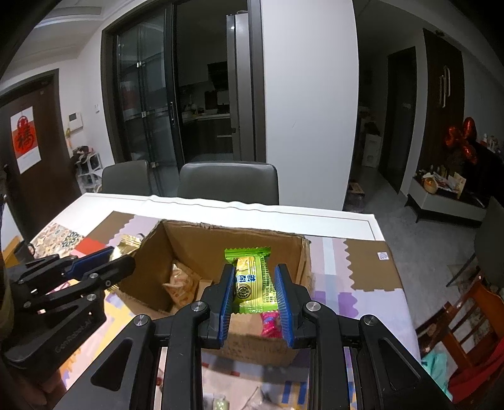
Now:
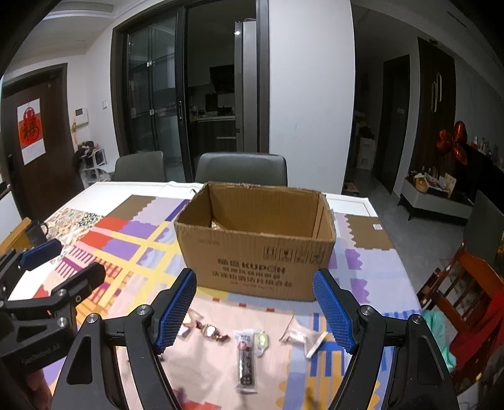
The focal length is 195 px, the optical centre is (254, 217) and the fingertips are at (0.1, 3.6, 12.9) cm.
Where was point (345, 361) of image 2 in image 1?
out of view
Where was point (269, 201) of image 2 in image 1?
[236, 243]
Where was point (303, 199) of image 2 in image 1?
[280, 244]
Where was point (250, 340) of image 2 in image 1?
[207, 405]
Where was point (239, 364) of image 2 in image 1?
out of view
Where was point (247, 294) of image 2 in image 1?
[210, 352]
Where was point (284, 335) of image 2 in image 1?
[245, 405]
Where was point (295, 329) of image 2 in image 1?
[258, 400]
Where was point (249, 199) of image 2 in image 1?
[211, 240]
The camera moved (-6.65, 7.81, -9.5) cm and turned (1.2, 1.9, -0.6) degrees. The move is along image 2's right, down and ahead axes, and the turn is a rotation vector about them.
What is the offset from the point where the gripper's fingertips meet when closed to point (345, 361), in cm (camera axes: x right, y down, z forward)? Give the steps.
Same point in image 1: out of view, so can't triangulate
Depth by eye: about 21.7 cm
Right of the camera: about 14.1 cm
Down from the camera: about 22.4 cm
From the fingertips = (right, down, depth) - fingertips = (14.1, 22.4, 21.7) - (0.1, 3.6, 12.9) = (14.0, 18.8, 8.8) cm
Between the fingers? no
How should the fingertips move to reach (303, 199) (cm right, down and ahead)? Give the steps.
Same point in image 1: (280, 244)
Lens distortion: small
With the camera's turn undone = (280, 244) rotated by (-1.2, -1.9, 0.6) degrees = (273, 248)
Disparity in y = 248 - 199 = 49 px
Pixels from centre = 248 - 217 = 31 px
Depth = (focal length * move down - pixels from centre * move ahead) / disparity = (195 * 7.81 - 31 * (-9.5)) / 49 = (1522.95 - (-294.5)) / 49 = 1817.45 / 49 = 37.1 cm
Right of the camera: about 9.5 cm
Down from the camera: about -3.5 cm
From the fingertips = (right, down, depth) - fingertips = (9.5, -3.5, 37.1) - (0.1, 3.6, 12.9) = (9.4, -7.1, 24.2) cm
Between the fingers? no
